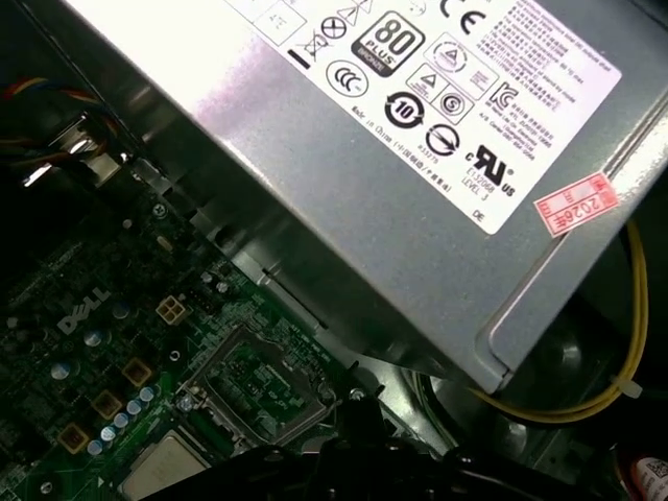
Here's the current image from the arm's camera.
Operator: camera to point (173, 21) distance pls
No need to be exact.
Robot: 7 cm
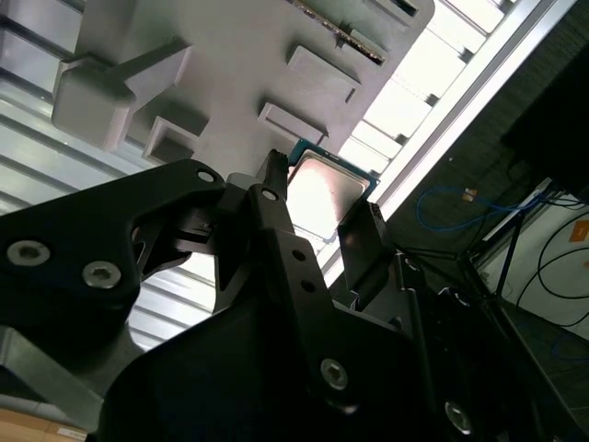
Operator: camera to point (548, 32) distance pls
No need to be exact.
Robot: 27 cm
